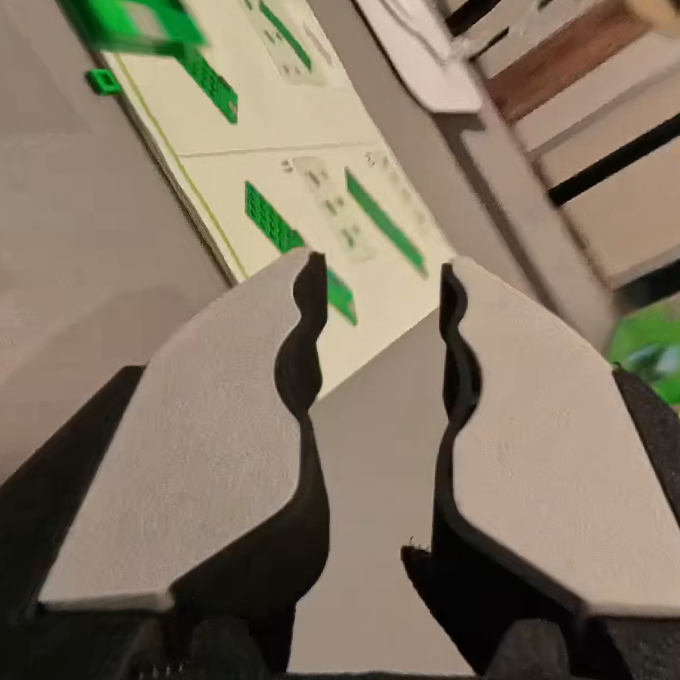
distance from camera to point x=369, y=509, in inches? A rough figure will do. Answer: 8in
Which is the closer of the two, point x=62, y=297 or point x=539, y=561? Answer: point x=539, y=561
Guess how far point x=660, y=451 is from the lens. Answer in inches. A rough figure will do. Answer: 3in
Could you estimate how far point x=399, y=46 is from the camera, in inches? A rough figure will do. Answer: 17in
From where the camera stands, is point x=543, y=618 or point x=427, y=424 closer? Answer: point x=543, y=618
